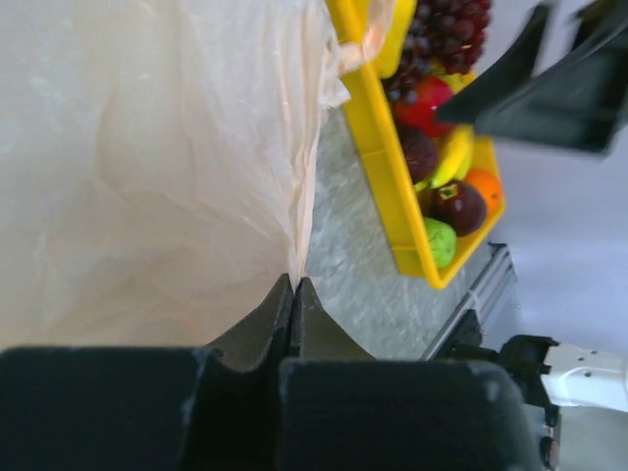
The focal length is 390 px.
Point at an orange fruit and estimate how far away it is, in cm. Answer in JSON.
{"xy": [483, 181], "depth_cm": 54.1}
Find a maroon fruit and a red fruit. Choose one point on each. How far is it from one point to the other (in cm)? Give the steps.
Maroon fruit: pixel (458, 205), depth ≈ 48.8 cm
Red fruit: pixel (433, 90), depth ≈ 46.6 cm
Difference across the image ≈ 14.4 cm
Depth difference = 48.8 − 46.6 = 2.2 cm
Distance = √(difference across the image² + depth difference²) = √(14.4² + 2.2²) = 14.6 cm
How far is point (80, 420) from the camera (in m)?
0.030
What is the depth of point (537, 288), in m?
0.767
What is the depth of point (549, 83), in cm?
22.7
